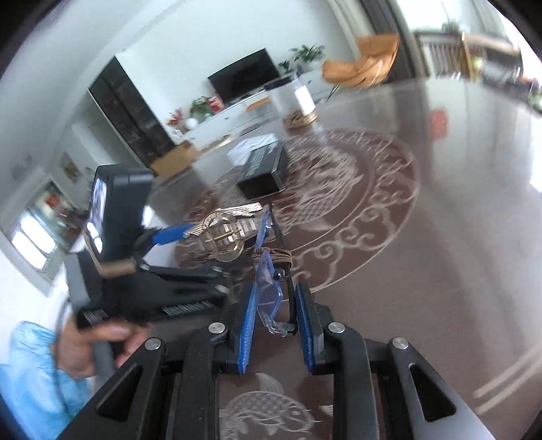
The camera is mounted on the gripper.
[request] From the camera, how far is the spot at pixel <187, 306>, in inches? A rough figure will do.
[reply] 5
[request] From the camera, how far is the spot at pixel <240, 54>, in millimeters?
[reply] 2143
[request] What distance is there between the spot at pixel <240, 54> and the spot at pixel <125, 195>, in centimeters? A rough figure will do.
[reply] 301
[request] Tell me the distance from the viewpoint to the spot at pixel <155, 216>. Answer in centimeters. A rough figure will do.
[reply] 46
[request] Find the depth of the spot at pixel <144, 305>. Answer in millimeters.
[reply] 109
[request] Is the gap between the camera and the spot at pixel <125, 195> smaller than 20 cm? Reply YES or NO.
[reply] YES.
